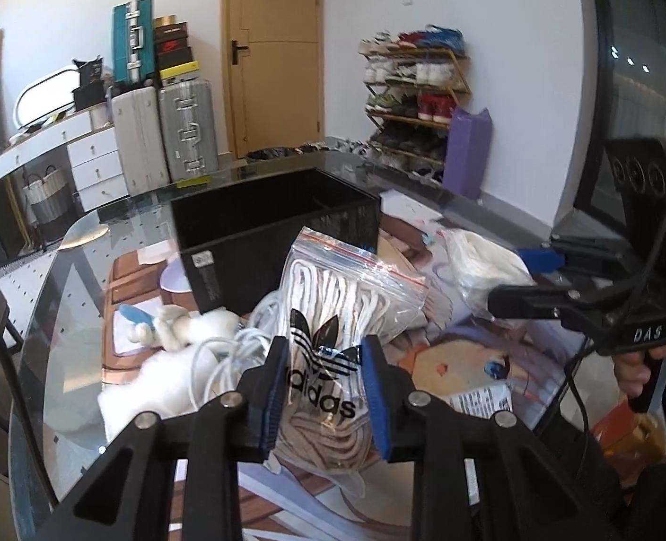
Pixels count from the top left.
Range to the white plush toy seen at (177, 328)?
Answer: around 191 mm
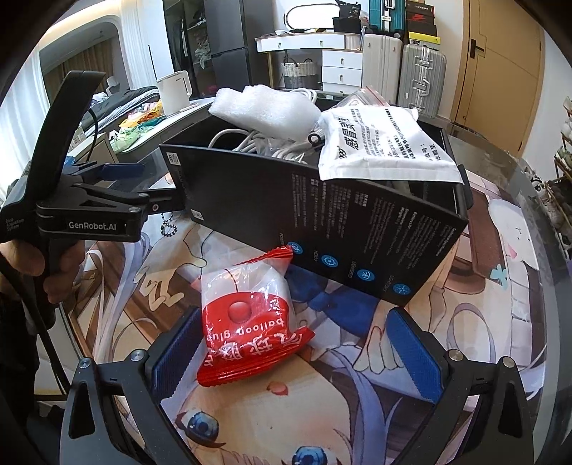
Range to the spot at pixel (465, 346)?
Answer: around 96 mm
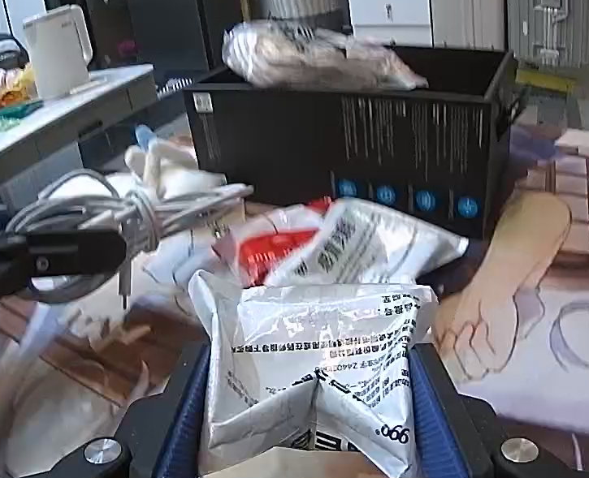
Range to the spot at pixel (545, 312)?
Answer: around 190 mm
